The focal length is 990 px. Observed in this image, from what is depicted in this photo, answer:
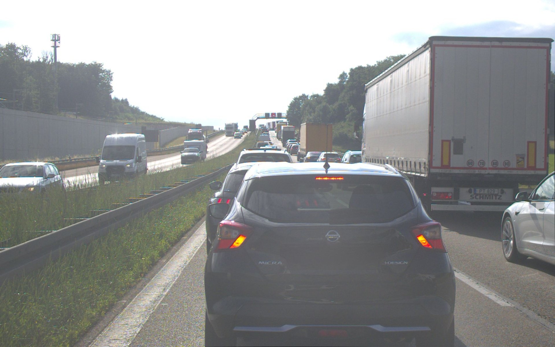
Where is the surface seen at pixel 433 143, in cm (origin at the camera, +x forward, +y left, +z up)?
(2086, -332, 55)

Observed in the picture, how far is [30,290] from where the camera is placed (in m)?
8.69

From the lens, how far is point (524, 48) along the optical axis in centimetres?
2075

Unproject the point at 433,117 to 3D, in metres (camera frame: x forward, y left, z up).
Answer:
(20.86, -3.32, 1.09)

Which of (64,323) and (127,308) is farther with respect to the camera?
(127,308)

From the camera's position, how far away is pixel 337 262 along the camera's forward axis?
21.2ft

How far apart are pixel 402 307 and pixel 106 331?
3204mm

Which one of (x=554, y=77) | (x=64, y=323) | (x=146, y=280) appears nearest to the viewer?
(x=64, y=323)

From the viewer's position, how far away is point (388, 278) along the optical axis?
646 centimetres

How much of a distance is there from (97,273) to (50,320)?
2485 mm

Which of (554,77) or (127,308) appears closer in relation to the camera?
(127,308)

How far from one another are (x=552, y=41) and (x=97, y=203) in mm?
11012

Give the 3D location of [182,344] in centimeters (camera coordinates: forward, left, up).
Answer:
(800, 75, -140)

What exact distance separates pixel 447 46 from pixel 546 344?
13.4 metres

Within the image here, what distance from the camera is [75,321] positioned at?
8.49 meters

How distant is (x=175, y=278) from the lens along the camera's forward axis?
483 inches

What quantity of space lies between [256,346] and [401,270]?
1.20 metres

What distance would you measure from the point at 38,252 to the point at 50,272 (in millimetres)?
912

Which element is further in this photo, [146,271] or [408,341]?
[146,271]

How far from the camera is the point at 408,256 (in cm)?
648

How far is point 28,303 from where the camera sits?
7.80 m

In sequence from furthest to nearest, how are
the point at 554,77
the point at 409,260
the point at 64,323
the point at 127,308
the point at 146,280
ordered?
the point at 554,77, the point at 146,280, the point at 127,308, the point at 64,323, the point at 409,260

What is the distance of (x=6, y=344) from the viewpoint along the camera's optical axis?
275 inches
